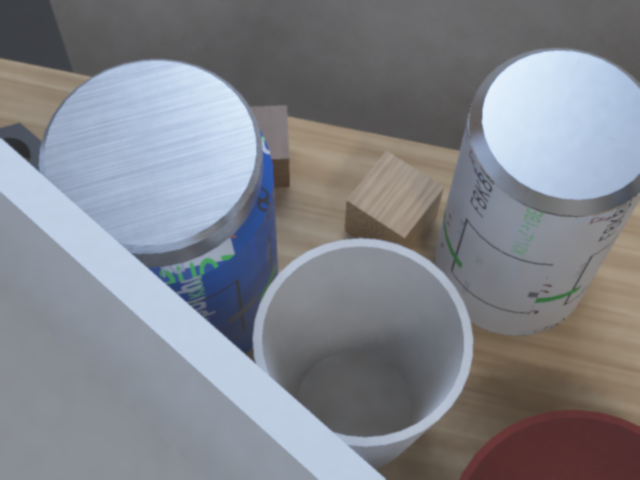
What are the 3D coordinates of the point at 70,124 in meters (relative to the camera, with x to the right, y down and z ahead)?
(-0.083, -0.038, 0.374)

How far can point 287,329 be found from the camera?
1.375ft

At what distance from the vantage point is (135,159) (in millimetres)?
369

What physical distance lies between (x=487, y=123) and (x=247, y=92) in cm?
76.7

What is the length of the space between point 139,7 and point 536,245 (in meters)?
0.721

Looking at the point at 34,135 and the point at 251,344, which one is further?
the point at 34,135

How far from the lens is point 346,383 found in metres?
0.462

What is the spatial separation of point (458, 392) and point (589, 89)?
11.2 cm

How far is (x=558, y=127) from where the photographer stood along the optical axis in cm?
37.8

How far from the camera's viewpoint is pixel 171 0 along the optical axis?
101.4 cm

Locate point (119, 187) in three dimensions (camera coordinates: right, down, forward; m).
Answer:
(-0.065, -0.017, 0.365)

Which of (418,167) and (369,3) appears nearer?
(418,167)

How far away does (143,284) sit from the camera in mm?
300

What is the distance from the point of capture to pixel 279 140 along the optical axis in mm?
484

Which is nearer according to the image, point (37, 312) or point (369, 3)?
point (37, 312)

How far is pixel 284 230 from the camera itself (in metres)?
0.496
